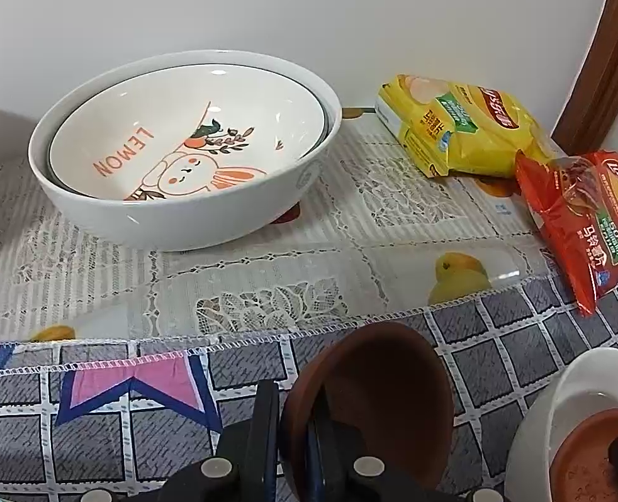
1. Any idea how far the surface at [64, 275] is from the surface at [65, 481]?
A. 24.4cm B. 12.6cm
B
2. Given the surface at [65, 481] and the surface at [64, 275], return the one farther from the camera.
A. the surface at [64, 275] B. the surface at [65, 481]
A
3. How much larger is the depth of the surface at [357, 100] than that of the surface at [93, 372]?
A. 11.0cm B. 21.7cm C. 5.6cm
B
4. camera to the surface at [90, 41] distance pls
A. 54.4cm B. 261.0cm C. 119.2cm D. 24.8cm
D
